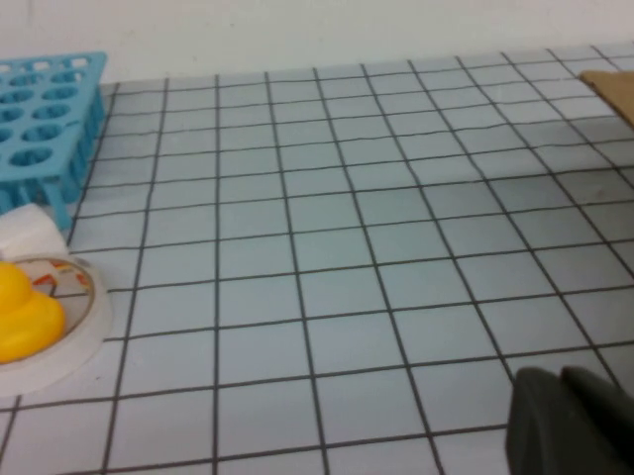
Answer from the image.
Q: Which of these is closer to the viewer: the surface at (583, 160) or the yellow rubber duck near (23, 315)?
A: yellow rubber duck near (23, 315)
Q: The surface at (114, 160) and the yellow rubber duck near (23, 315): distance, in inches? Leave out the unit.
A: 7.4
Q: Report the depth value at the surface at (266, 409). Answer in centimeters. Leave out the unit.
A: 28.6
